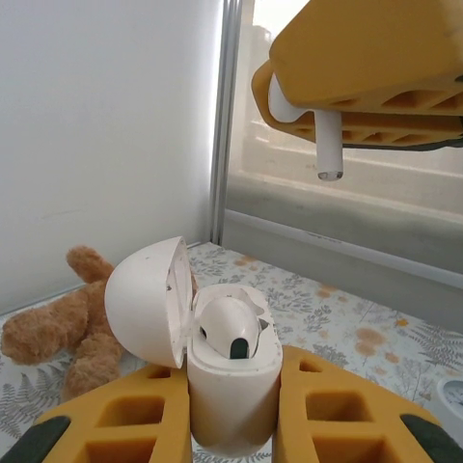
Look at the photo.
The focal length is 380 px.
Relative to the camera, where is the white earbud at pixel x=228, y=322? Axes are x right, y down, z forward; units are cm.
Answer: (0.1, 1.9, 7.9)
pos of the lid relative to cam, x right, y down, z forward, in cm
Answer: (-1.6, 1.2, 7.7)
